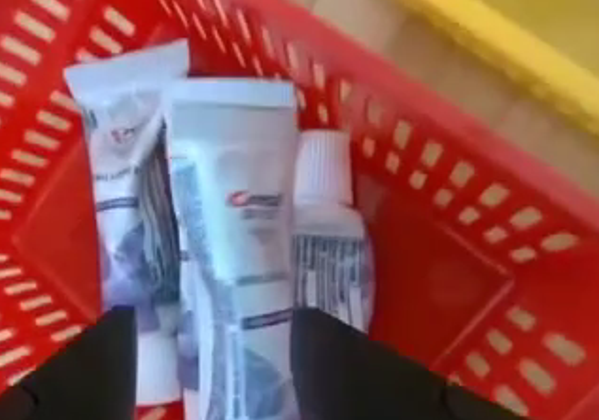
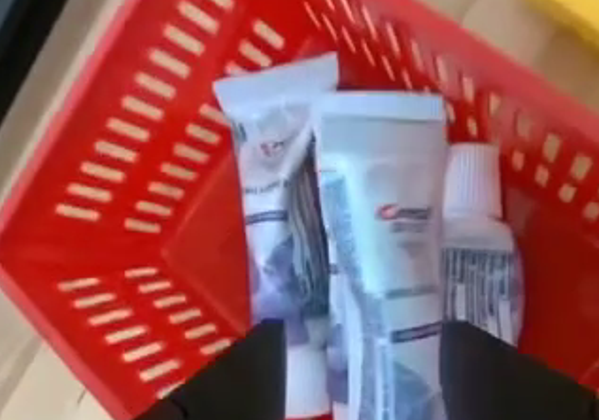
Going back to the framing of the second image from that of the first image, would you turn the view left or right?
Left.
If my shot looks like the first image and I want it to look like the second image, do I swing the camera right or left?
Left.
